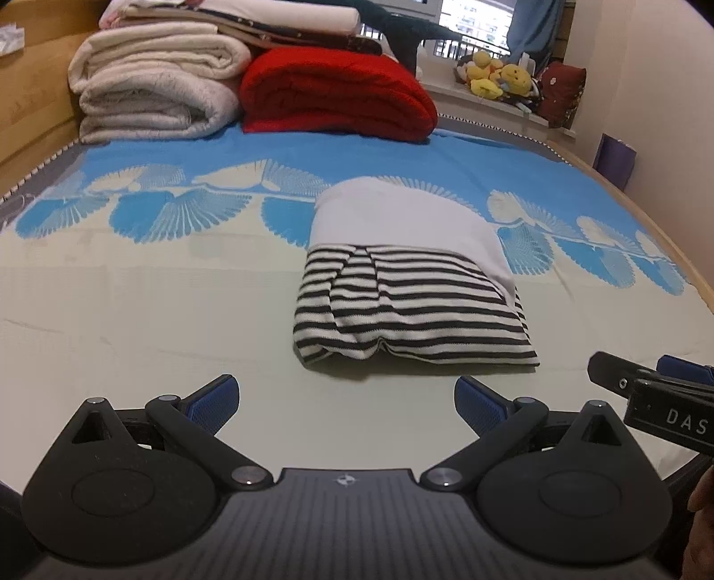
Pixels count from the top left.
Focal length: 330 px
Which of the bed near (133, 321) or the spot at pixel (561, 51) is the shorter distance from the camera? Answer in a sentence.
Of the bed near (133, 321) and the spot at pixel (561, 51), the one in front from the camera's view is the bed near (133, 321).
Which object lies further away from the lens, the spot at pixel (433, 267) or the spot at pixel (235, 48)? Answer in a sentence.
Seen from the camera, of the spot at pixel (433, 267) and the spot at pixel (235, 48) the further one is the spot at pixel (235, 48).
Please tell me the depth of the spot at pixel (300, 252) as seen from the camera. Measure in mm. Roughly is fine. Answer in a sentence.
The estimated depth of the spot at pixel (300, 252) from the camera is 455 mm.
